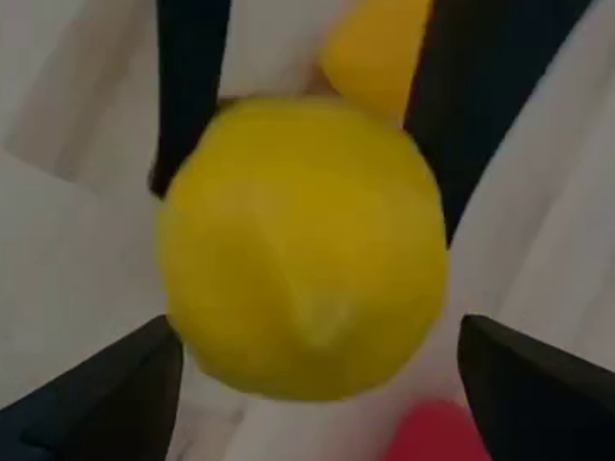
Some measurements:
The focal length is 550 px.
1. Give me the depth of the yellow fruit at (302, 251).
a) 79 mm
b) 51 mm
a) 79 mm
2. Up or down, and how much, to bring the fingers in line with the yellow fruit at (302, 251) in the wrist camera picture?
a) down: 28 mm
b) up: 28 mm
b) up: 28 mm
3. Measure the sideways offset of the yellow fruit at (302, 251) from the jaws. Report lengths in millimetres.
left: 7 mm
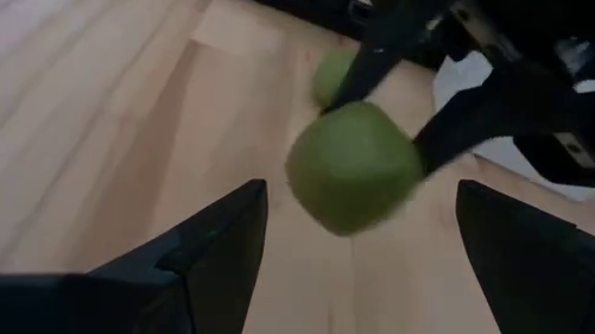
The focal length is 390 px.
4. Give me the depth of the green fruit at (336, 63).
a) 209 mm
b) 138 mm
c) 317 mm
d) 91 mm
c) 317 mm
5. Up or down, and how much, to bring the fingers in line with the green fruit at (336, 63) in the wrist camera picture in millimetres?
up: 1 mm
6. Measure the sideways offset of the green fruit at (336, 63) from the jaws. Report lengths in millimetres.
left: 8 mm
